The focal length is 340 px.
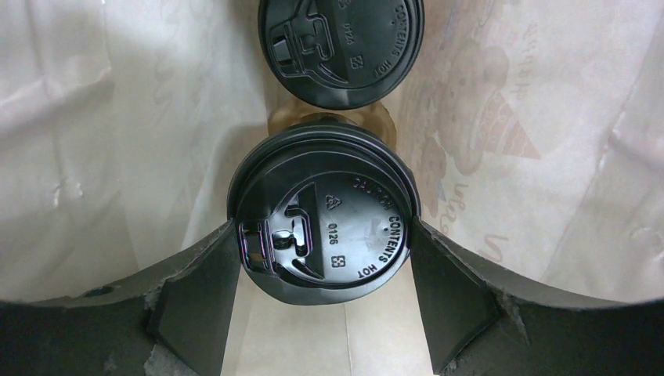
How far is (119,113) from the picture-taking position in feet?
0.770

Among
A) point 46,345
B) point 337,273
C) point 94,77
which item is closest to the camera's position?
point 46,345

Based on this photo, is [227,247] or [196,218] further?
[196,218]

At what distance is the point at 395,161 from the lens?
14.2 cm

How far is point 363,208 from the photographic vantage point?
0.142 meters

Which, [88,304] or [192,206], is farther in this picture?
[192,206]

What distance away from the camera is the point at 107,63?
0.718ft

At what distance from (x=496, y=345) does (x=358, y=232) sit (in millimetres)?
80

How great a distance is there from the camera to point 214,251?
0.106 m

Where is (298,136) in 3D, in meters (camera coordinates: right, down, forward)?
(-0.013, -0.021, 0.136)

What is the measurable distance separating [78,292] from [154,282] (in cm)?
25.7

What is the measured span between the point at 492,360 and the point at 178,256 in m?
0.085

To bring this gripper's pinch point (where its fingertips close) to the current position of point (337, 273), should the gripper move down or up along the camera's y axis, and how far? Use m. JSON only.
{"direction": "down", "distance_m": 0.021}

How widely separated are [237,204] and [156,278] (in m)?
0.060

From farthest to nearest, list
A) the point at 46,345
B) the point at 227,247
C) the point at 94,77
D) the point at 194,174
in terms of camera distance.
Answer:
the point at 194,174 > the point at 94,77 > the point at 227,247 > the point at 46,345

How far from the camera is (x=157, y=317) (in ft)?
0.237

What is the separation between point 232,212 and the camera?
0.472 feet

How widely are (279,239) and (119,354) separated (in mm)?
84

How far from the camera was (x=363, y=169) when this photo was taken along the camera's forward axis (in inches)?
5.35

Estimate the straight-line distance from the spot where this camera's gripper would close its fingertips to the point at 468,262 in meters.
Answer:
0.069

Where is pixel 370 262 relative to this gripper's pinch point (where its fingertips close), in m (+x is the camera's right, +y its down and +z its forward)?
(0.020, 0.016, 0.001)

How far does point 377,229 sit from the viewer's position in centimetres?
14.5

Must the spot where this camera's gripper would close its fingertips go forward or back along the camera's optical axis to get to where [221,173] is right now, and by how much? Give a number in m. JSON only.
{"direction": "forward", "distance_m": 0.151}

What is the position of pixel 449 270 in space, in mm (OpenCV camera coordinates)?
(34, 23, 97)

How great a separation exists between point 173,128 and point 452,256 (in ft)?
0.771

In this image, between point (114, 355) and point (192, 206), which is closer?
point (114, 355)

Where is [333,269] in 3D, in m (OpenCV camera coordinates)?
(0.002, 0.036, 0.151)
